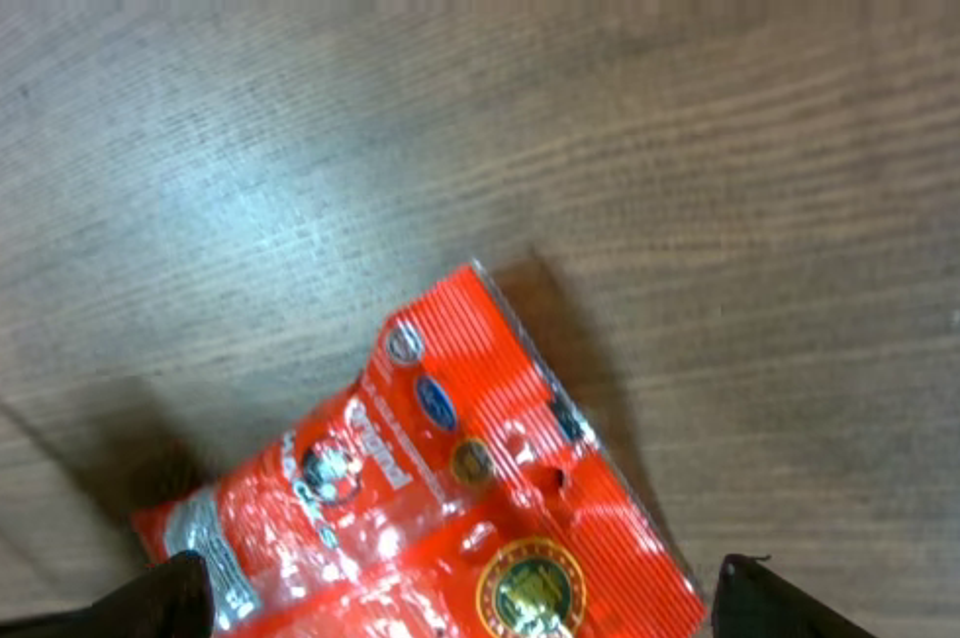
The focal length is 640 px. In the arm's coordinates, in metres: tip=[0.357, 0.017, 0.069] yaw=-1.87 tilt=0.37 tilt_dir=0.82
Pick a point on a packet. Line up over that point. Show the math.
Packet: pixel (426, 541)
Spot straight below the gripper: (546, 435)
Offset right in the image ≈ -0.030 m
Offset up in the image ≈ -0.033 m
Image right, in the arm's axes = (cos(yaw), sin(yaw)) = (cos(-1.87), sin(-1.87)) = (-0.295, -0.956)
Image up, in the arm's axes = (-sin(yaw), cos(yaw)) = (0.956, -0.295)
Move = offset right * image right + offset up * image up = -0.030 * (-0.295, -0.956) + (-0.033) * (0.956, -0.295) = (-0.023, 0.038) m
New position = tip + move = (0.357, 0.017) + (-0.023, 0.038) = (0.334, 0.055) m
Distance to move = sqrt((-0.023)^2 + 0.038^2) = 0.044 m
Lined up to begin with (within 0.02 m)? 0.044 >= 0.02, so no
